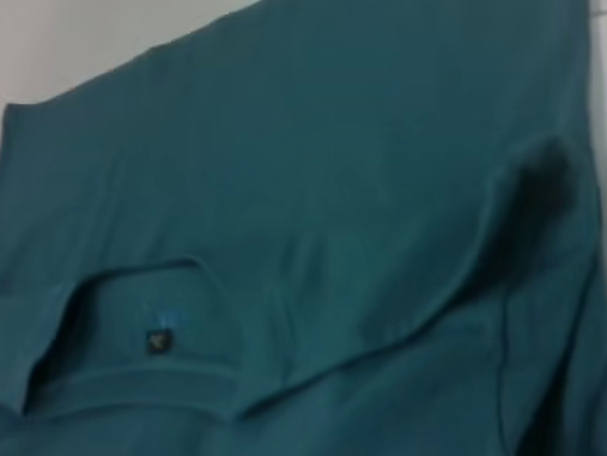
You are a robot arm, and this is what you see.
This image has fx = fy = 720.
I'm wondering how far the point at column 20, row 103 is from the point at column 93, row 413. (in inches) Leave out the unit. 16.2
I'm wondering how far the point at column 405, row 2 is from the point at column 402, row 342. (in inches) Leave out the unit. 9.6
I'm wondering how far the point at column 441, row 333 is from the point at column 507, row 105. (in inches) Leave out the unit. 5.3
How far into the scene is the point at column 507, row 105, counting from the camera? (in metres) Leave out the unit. 0.383
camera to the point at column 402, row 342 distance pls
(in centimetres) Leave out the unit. 33.8
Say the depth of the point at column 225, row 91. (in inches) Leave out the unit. 21.3
